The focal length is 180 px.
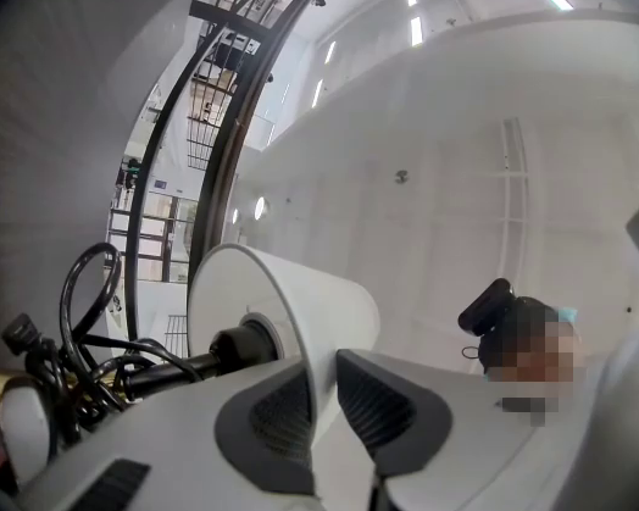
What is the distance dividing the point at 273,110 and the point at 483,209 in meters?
5.782

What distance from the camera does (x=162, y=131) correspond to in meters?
0.352

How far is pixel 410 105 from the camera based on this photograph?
204.5 cm

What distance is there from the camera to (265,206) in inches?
149.33

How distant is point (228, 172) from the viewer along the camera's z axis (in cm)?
46.3

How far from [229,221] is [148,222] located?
272.5cm

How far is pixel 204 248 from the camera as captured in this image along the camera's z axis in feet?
1.462

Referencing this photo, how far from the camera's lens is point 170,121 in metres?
0.372

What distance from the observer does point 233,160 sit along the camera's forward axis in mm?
466

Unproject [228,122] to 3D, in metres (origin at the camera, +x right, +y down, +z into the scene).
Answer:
(-0.259, -0.388, 0.436)

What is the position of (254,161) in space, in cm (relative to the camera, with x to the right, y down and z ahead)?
(-192.6, -282.4, 500.9)

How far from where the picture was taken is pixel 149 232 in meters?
4.575

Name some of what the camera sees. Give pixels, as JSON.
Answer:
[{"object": "single white shade", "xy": [328, 300]}]
